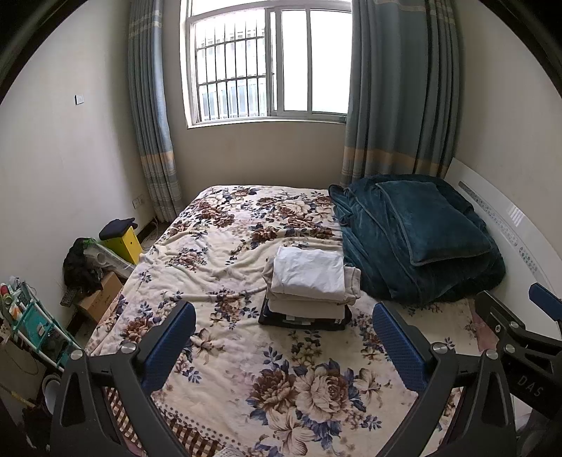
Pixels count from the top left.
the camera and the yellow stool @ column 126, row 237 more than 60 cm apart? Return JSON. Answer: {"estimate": true}
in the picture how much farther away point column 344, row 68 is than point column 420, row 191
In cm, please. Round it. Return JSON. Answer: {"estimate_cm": 26}
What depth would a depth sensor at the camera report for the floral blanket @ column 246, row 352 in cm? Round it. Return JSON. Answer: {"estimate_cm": 67}
